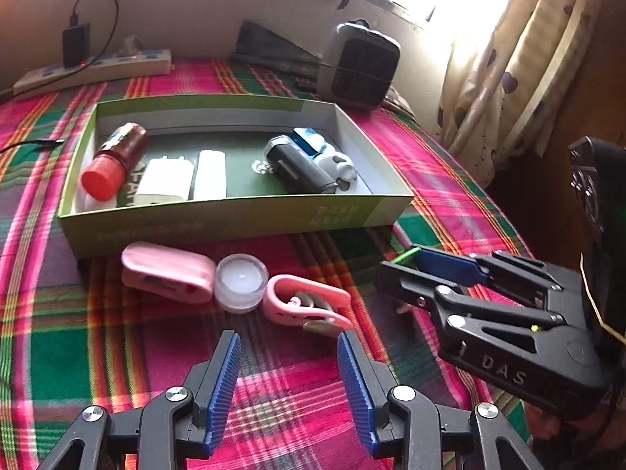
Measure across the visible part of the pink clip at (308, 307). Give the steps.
Real size ≈ 2.5 cm
Edges: (304, 328), (315, 281)
Size in pixels = √((315 - 304)² + (328 - 281)²) = 48 px
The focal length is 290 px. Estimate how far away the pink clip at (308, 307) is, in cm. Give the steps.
Distance = focal length · real size / size in pixels = 290 · 2.5 / 48 = 15.1 cm
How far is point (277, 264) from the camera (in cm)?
17.6
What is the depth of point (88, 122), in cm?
16.4
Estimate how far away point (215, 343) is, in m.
0.137
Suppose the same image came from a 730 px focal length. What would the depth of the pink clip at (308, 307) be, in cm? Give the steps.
Distance = focal length · real size / size in pixels = 730 · 2.5 / 48 = 38.0 cm
